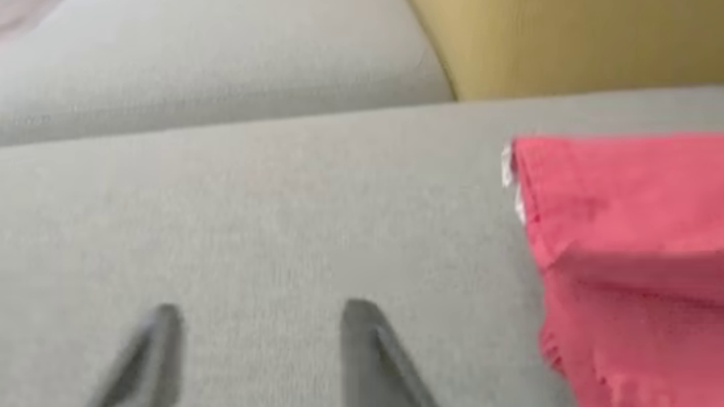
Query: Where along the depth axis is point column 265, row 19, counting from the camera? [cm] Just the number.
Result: 75.7
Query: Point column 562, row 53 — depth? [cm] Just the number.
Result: 59.7
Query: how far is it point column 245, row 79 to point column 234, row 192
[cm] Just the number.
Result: 32.0
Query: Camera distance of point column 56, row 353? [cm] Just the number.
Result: 25.2
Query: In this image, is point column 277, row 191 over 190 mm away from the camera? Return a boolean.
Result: true
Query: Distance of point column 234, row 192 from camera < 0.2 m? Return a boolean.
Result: false
